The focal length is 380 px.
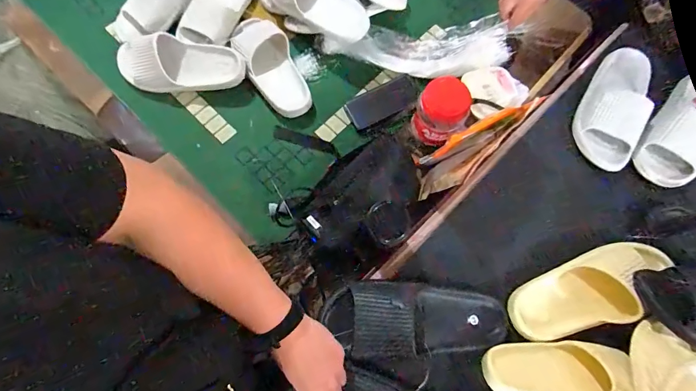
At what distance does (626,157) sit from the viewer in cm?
63.7

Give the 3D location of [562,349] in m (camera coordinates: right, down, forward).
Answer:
(0.301, 0.217, 0.530)

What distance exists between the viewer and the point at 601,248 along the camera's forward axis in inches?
23.53

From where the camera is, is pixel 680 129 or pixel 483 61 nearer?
pixel 680 129

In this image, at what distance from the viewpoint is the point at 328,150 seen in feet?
2.51

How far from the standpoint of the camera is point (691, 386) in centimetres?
41.3

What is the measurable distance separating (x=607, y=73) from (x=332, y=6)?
524 mm

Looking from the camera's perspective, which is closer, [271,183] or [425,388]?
[425,388]

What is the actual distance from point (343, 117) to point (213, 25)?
0.34m

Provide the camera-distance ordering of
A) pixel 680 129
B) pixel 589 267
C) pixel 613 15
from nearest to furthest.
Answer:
pixel 589 267 → pixel 680 129 → pixel 613 15

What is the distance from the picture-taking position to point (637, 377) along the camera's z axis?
0.47 meters

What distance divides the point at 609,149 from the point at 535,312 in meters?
0.32

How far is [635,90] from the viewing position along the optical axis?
2.084 feet

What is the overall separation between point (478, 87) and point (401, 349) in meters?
0.52

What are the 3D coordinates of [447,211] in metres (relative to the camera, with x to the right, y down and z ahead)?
(0.169, 0.027, 0.641)

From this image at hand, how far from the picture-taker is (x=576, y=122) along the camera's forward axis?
676mm

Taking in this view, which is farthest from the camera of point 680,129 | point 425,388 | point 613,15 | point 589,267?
point 613,15

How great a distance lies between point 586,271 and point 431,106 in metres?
0.37

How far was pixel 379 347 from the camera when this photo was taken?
0.53 m

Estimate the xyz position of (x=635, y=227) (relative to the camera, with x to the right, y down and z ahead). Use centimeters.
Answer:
(46.9, 5.2, 61.7)

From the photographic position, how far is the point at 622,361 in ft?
1.72

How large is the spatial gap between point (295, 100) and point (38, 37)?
1.910 feet

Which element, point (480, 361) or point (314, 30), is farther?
point (314, 30)
